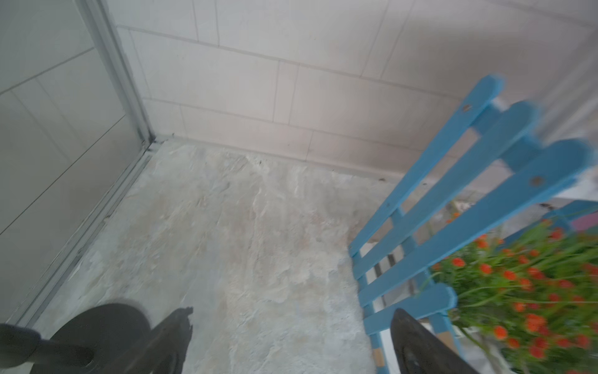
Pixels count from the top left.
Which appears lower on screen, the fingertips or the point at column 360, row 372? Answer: The point at column 360, row 372 is lower in the photo.
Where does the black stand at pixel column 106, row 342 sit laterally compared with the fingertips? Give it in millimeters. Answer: Centering the tool tip on the black stand at pixel column 106, row 342 calls for a sideways translation of 221 mm to the left.
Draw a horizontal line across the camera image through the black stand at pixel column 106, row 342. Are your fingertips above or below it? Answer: The fingertips appear above the black stand at pixel column 106, row 342 in the camera image.
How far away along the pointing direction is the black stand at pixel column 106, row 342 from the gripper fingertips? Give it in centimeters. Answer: Measured along the approach axis, the fingertips are short of the black stand at pixel column 106, row 342 by 8.3 cm.
